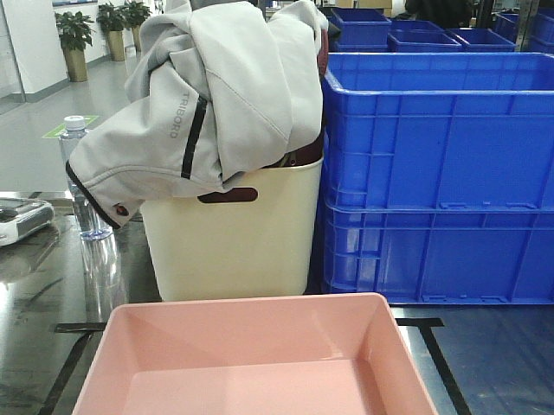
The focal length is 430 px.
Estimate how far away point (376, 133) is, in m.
0.531
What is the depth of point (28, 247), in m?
0.800
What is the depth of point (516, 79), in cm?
79.5
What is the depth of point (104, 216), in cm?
45.9
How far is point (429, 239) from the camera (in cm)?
60.6
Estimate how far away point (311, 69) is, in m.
0.493
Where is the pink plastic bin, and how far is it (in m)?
(351, 344), 0.544 m
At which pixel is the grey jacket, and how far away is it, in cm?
(218, 92), 41.1 cm
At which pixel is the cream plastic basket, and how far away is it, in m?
(265, 245), 0.586 m
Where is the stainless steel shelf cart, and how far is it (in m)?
(54, 285), 0.701 m
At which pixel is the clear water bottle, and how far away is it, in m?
(74, 130), 0.743 m
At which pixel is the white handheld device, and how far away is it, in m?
(18, 219), 0.788 m
